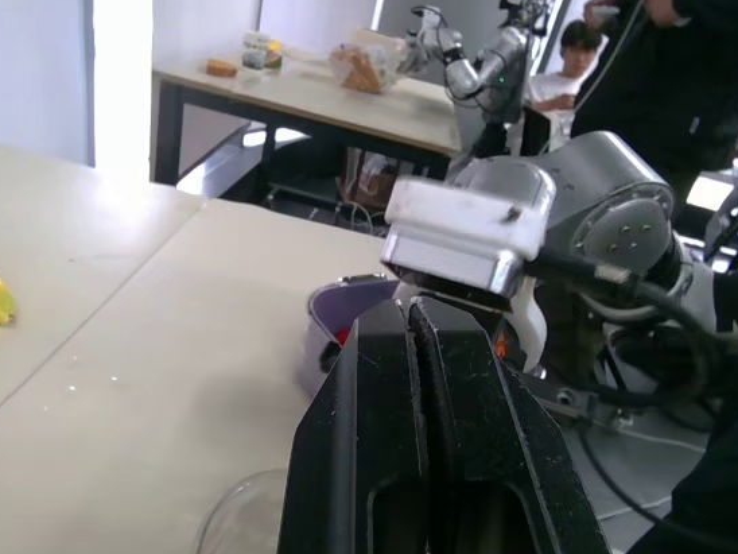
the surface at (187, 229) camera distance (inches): 24
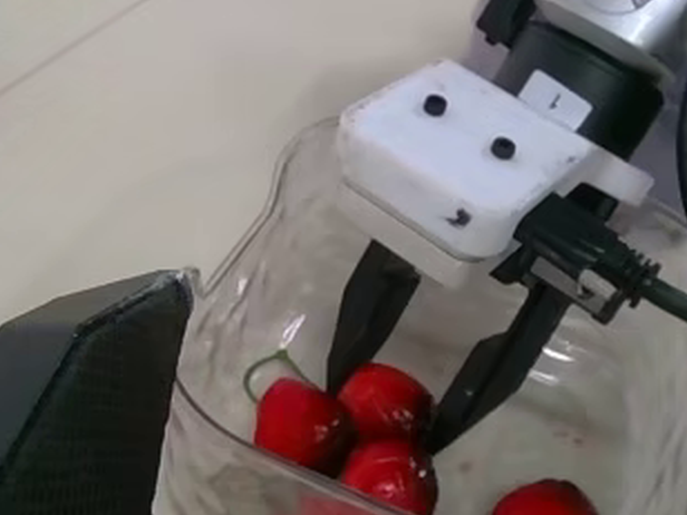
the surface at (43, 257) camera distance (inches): 13
